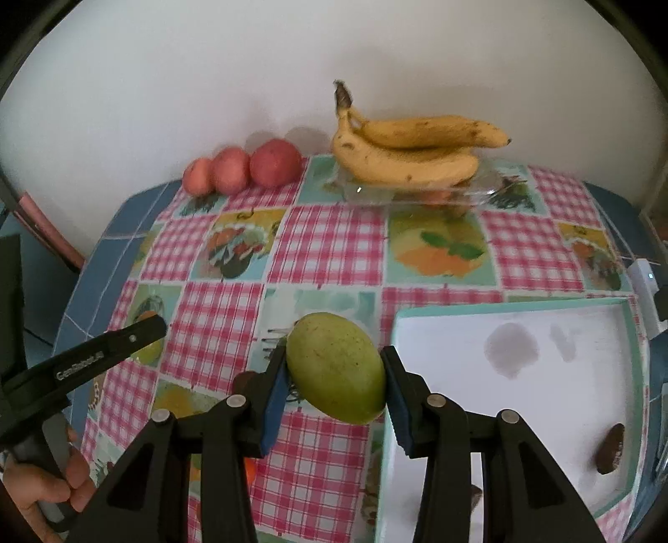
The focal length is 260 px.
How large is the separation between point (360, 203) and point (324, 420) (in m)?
0.211

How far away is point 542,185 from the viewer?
0.264 metres

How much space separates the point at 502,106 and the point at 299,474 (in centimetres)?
49.1

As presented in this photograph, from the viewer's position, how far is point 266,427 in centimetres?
6.6

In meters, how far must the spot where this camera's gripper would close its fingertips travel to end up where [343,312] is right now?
0.101

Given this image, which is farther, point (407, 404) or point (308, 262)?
point (308, 262)

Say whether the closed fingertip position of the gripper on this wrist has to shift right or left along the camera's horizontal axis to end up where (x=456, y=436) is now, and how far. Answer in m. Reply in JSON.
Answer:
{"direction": "right", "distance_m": 0.032}

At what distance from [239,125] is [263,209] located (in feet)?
0.584

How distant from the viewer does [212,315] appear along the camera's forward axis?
0.256 m

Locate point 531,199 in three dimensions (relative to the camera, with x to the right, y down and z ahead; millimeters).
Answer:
(272, -119, 258)

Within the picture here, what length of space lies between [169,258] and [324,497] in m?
0.350

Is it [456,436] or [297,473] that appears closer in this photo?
[456,436]

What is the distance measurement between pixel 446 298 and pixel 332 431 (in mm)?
148

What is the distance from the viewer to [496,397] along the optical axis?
162 mm

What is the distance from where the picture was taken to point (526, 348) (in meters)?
0.173

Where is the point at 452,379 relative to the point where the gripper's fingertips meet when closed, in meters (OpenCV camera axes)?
(0.094, 0.037, 0.049)

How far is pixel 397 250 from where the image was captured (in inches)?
9.76

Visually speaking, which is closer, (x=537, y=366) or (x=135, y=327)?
(x=135, y=327)

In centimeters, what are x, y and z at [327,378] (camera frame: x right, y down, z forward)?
(-0.2, 3.2, 8.6)

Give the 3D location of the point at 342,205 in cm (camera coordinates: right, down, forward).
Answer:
(1.1, -10.0, 30.5)

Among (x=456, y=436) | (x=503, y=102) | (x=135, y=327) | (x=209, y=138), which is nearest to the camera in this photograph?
(x=456, y=436)

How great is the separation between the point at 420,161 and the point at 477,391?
0.221m

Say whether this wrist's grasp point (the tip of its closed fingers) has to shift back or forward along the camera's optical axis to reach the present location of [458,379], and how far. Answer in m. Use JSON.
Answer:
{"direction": "forward", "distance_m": 0.048}

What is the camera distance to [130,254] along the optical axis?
1.177 ft

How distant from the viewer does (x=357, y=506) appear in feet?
0.477

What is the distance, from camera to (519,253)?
0.217m

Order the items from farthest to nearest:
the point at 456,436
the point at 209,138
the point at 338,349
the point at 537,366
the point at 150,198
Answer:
the point at 150,198
the point at 209,138
the point at 537,366
the point at 338,349
the point at 456,436
